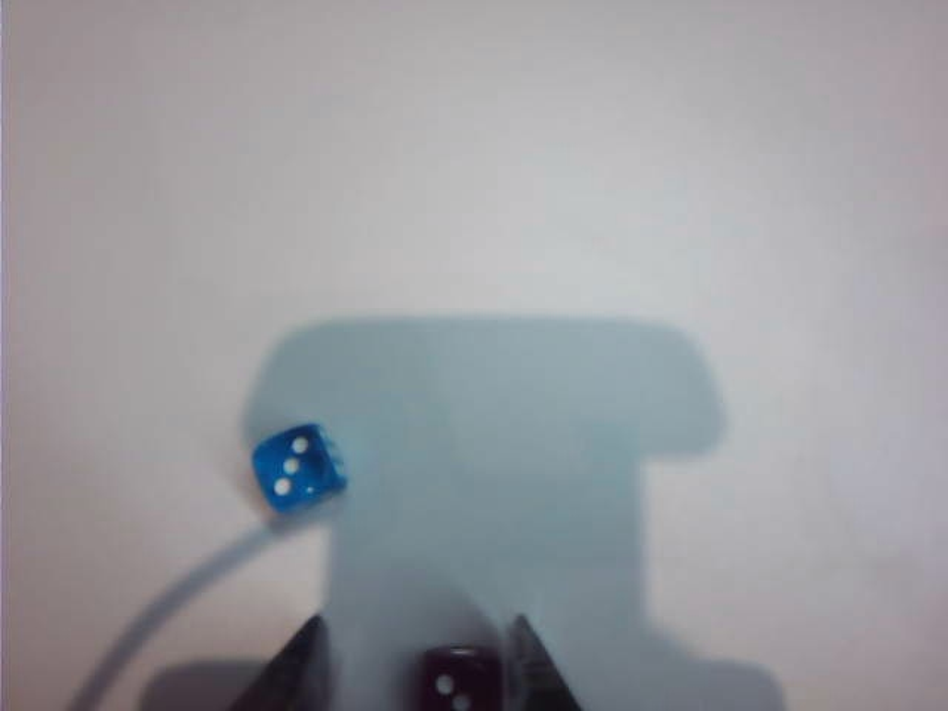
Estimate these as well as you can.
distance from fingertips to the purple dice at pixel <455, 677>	15 mm
